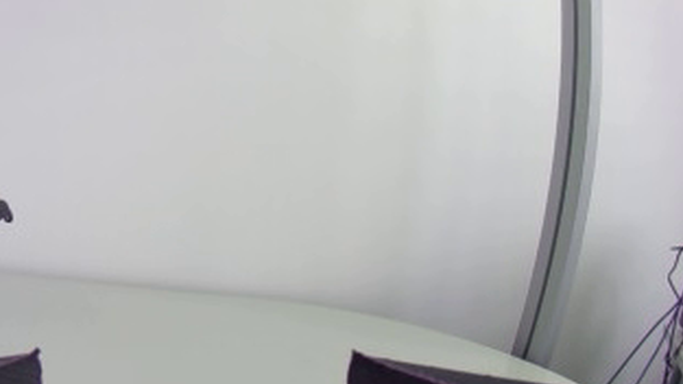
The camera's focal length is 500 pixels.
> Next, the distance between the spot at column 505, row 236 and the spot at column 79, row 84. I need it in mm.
815mm
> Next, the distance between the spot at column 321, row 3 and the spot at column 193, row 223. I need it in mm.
424mm
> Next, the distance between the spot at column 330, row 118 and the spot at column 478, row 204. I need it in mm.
329mm
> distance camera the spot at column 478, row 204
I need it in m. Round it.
0.92m
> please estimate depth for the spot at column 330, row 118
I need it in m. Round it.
0.81m
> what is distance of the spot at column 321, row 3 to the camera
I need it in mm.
792mm
